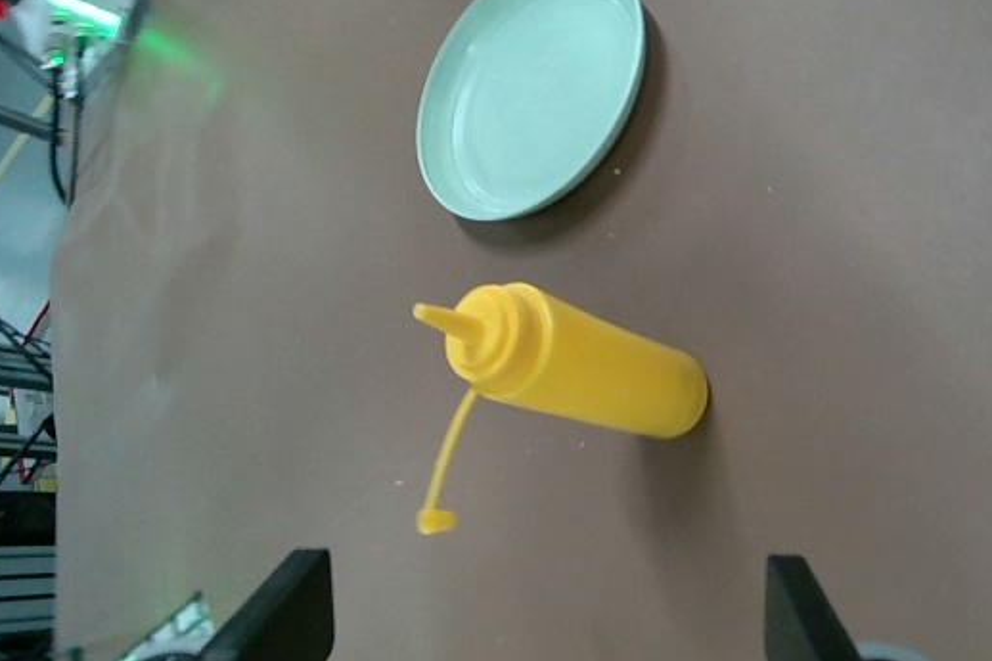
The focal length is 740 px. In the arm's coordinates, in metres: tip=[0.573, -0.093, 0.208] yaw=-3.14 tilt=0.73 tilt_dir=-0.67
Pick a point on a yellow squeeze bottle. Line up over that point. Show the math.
Yellow squeeze bottle: at (529, 349)
Spot straight below the gripper: (849, 550)
Offset right in the image ~ -0.067 m
Offset up in the image ~ 0.074 m
Image right, in the arm's axes = (cos(yaw), sin(yaw)) = (cos(-3.14), sin(-3.14)) = (-1.000, -0.002)
Image up, in the arm's axes = (-sin(yaw), cos(yaw)) = (0.002, -1.000)
Move = offset right * image right + offset up * image up = -0.067 * (-1.000, -0.002) + 0.074 * (0.002, -1.000) = (0.067, -0.074) m
Goal = tip + move = (0.573, -0.093) + (0.067, -0.074) = (0.640, -0.167) m
Length of the move = sqrt(0.067**2 + (-0.074)**2) = 0.100 m
Lined up already (within 0.02 m)? 0.100 >= 0.02, so no
